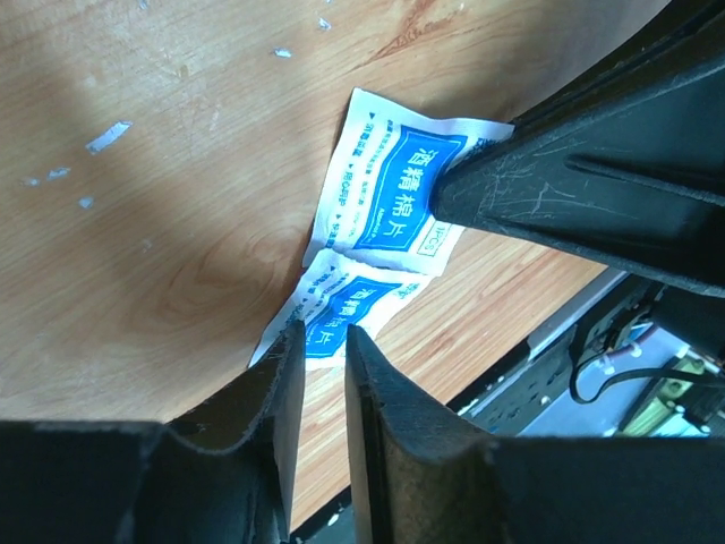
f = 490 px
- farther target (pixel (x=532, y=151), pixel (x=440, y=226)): pixel (x=440, y=226)
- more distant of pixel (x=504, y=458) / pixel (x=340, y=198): pixel (x=340, y=198)
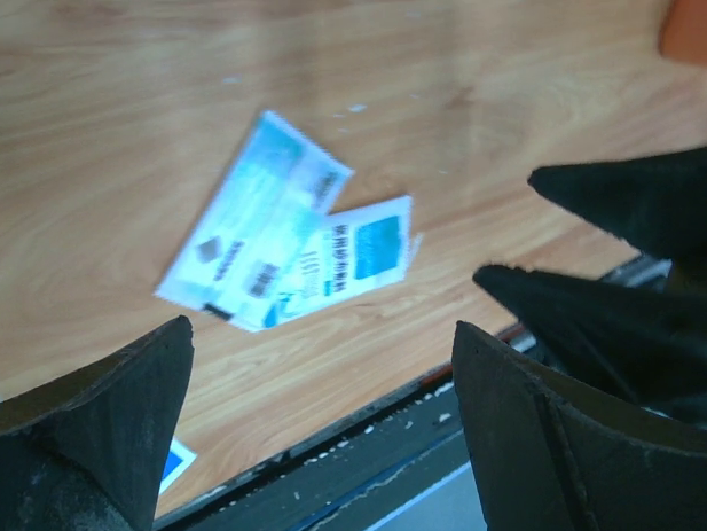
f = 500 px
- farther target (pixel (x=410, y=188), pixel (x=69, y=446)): pixel (x=410, y=188)
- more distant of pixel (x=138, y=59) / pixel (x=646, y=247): pixel (x=646, y=247)
